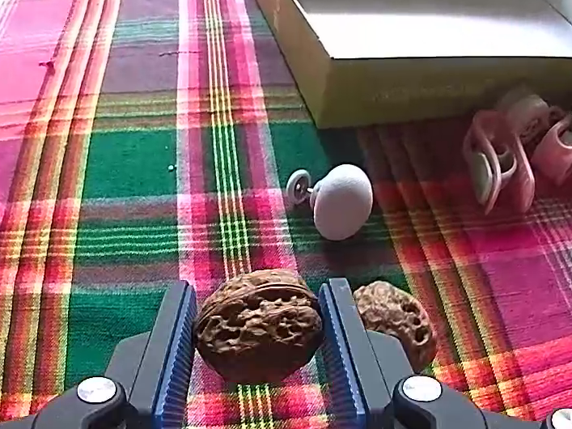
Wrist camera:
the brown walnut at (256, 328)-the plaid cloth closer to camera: the brown walnut
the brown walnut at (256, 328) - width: 2.8 cm
